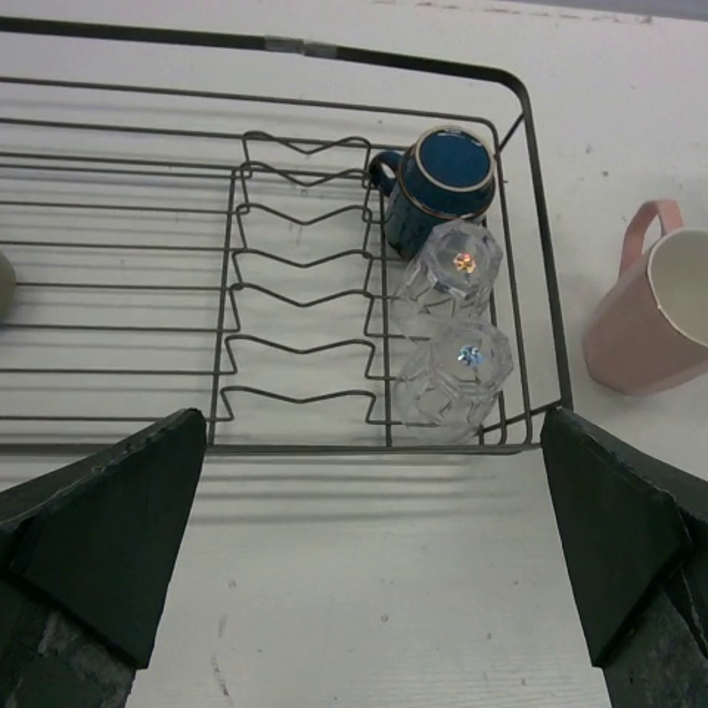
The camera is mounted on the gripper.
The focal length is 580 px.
Prompt: Which side of the dish rack at x=189, y=229 is the pale pink cup at x=691, y=306 on in the image, left or right?
Response: right

Prompt: which direction does the blue cup at x=441, y=180 need to be dragged to reach the dish rack at x=189, y=229, right or left?
Response: left

Prompt: Hey, in this wrist-cam shot, is the blue cup at x=441, y=180 down or up from the pale pink cup at x=691, y=306?
Response: up

